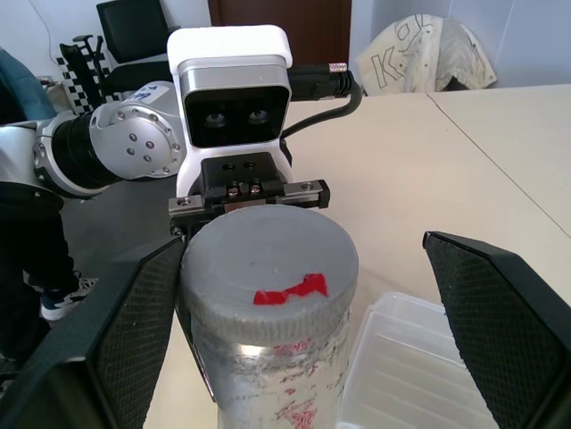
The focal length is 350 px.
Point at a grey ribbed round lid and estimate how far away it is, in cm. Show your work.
Location: (262, 248)
Edge pixels: (181, 275), (357, 275)
Apparent size = 357 - 181 = 176 px
Real size ≈ 4.4 cm
Distance = focal length × real size / apparent size = 350 × 4.4 / 176 = 8.8 cm
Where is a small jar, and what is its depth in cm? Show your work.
Location: (268, 276)
Edge pixels: (191, 317), (349, 317)
Apparent size = 349 - 191 = 158 px
Real size ≈ 3.9 cm
Distance = focal length × real size / apparent size = 350 × 3.9 / 158 = 8.6 cm
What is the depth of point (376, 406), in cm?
23.1
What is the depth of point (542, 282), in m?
0.067
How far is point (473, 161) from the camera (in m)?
0.471
